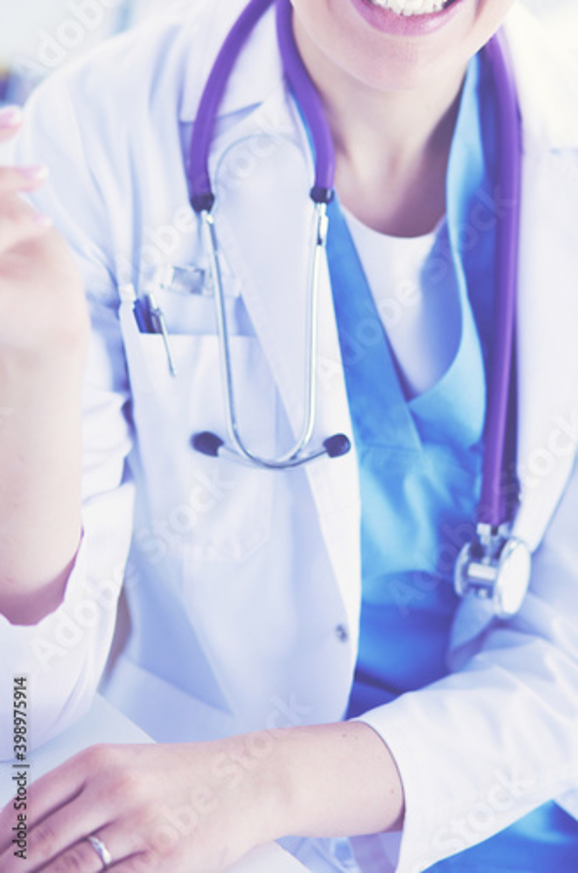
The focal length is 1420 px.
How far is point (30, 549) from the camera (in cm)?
63.1
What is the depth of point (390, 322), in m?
0.738
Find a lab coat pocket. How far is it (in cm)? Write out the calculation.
Pixel: (192, 477)
Edge pixels: (185, 336), (219, 561)
Size in the image = sqrt((219 - 185)^2 + (561 - 336)^2) = 228 px
Real size ≈ 11.6 cm
Distance from the camera = focal length * real size / size in the image = 1420 * 11.6 / 228 = 72.2 cm
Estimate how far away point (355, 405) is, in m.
0.739
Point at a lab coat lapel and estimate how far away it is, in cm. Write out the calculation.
Pixel: (280, 302)
Edge pixels: (248, 114), (353, 627)
Size in the image = sqrt((353 - 248)^2 + (627 - 114)^2) = 524 px
Real size ≈ 26.4 cm
Distance from the camera = focal length * real size / size in the image = 1420 * 26.4 / 524 = 71.5 cm
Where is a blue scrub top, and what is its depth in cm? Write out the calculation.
Pixel: (418, 426)
Edge pixels: (386, 699), (475, 60)
Size in the image = sqrt((475 - 386)^2 + (699 - 60)^2) = 645 px
Real size ≈ 33.8 cm
Distance from the camera = focal length * real size / size in the image = 1420 * 33.8 / 645 = 74.4 cm
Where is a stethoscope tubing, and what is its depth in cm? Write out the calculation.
Pixel: (503, 285)
Edge pixels: (496, 526), (503, 37)
Size in the image = sqrt((503 - 496)^2 + (526 - 37)^2) = 489 px
Real size ≈ 25.1 cm
Distance from the camera = focal length * real size / size in the image = 1420 * 25.1 / 489 = 72.9 cm
